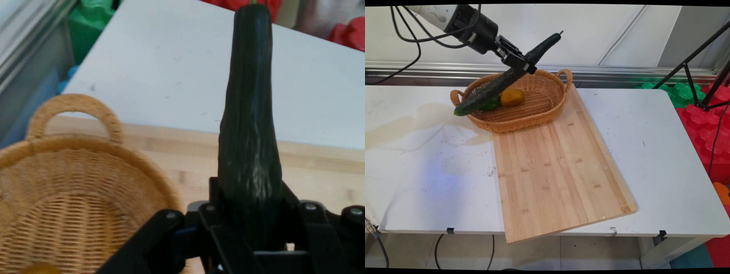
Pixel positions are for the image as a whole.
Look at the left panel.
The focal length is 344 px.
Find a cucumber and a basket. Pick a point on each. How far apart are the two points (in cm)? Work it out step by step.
Cucumber: pixel (249, 130), depth ~ 15.1 cm
Basket: pixel (74, 189), depth ~ 44.6 cm
Difference across the image ~ 18.3 cm
Depth difference = 44.6 - 15.1 = 29.5 cm
Straight-line distance = sqrt(difference across the image**2 + depth difference**2) = sqrt(18.3**2 + 29.5**2) = 34.7 cm
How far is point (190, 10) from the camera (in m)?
0.70
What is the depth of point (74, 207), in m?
0.44
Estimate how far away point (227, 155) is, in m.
0.15
